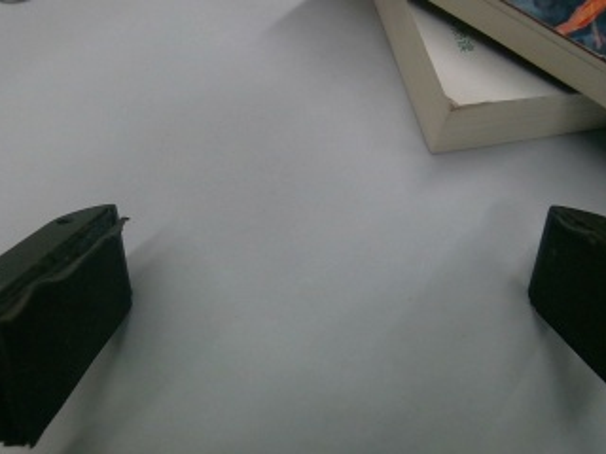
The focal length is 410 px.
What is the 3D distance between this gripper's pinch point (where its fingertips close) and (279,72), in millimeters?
51

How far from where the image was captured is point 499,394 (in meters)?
0.087

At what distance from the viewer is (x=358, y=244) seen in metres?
0.100

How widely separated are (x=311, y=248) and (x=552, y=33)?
0.071 metres

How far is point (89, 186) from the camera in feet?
0.345

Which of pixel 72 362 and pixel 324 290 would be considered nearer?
pixel 72 362

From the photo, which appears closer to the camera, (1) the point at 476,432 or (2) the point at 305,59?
(1) the point at 476,432

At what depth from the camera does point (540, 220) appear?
0.103 meters

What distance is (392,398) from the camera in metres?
0.086

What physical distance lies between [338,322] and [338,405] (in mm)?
17

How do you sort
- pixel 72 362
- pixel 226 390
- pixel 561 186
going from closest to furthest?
1. pixel 72 362
2. pixel 226 390
3. pixel 561 186

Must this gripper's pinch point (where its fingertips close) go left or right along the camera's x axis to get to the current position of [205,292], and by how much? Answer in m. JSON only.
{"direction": "left", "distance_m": 0.032}

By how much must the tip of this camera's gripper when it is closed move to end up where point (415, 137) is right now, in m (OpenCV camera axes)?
(0.021, -0.026, 0.001)

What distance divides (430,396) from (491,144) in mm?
67

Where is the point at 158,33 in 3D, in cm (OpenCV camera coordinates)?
(-4.5, -6.0, 12.6)

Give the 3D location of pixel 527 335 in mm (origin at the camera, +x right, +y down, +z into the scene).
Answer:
(50, 24, 92)

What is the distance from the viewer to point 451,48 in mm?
101

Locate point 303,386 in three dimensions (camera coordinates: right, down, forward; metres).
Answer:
(0.000, 0.034, 0.087)

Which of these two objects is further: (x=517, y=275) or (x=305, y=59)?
(x=305, y=59)

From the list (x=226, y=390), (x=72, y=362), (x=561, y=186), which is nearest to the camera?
(x=72, y=362)

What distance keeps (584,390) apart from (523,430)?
17 millimetres

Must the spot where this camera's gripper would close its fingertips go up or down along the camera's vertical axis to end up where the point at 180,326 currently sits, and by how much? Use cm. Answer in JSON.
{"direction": "down", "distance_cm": 2.0}

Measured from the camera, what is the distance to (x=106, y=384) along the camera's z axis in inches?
3.42

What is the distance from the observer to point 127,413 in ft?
0.278

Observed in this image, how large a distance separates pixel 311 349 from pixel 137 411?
0.126 ft

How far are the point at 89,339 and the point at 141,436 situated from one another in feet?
0.087

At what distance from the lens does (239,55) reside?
12.3 cm
